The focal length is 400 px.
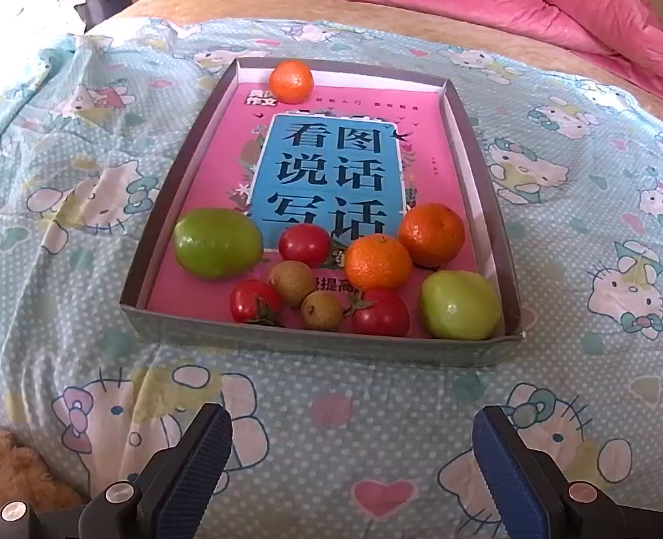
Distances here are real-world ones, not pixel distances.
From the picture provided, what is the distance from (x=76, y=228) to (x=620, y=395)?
40.6 cm

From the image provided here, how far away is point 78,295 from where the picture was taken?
226mm

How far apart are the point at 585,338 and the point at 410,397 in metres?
0.144

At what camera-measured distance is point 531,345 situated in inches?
9.36

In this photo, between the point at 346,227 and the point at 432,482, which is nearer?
the point at 432,482

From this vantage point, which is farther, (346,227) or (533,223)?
(533,223)

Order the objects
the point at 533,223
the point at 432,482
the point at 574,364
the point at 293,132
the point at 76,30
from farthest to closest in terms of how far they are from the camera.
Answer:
the point at 76,30 > the point at 293,132 > the point at 533,223 > the point at 574,364 > the point at 432,482

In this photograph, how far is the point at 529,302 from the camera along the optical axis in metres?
0.257

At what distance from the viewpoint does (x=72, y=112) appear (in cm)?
33.1

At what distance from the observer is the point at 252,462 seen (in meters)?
0.188

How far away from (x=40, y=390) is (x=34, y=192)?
0.606 ft

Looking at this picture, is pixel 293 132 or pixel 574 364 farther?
pixel 293 132

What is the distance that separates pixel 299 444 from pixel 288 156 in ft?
0.724

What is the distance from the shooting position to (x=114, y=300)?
22.9 cm

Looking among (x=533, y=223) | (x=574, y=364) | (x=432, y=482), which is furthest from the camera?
(x=533, y=223)

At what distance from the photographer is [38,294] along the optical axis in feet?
0.729

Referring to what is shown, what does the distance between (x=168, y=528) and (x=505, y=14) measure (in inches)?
35.38

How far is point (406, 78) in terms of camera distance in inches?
15.04

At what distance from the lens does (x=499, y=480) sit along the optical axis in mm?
85

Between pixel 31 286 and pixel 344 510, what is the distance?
0.802ft

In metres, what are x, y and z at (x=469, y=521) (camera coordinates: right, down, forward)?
(0.075, 0.137, 0.180)

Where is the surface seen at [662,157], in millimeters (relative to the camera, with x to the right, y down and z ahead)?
(489, -183, 438)

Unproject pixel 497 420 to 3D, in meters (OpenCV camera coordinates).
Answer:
(0.046, 0.041, 0.098)
